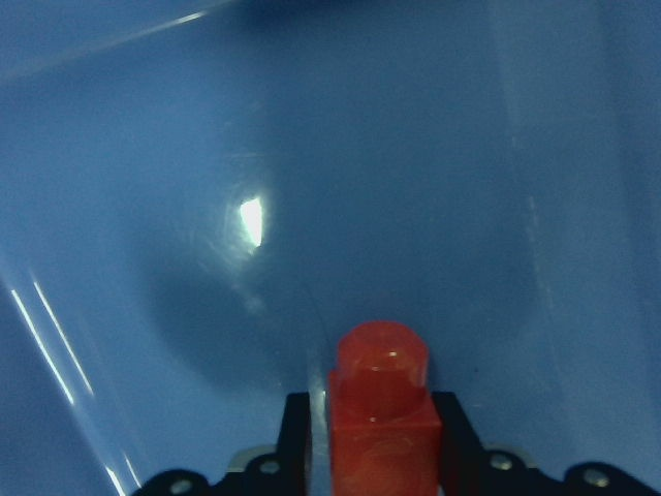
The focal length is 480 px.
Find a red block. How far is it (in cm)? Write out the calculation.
Location: (384, 417)
Endpoints: (331, 408), (434, 408)
Apparent size = 434 - 331 = 103 px
Physical size ≈ 2.9 cm
Depth = focal length * physical size / apparent size = 480 * 2.9 / 103 = 13.5 cm
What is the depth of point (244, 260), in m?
0.149
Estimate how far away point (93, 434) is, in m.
0.160
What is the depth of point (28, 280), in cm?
14.5
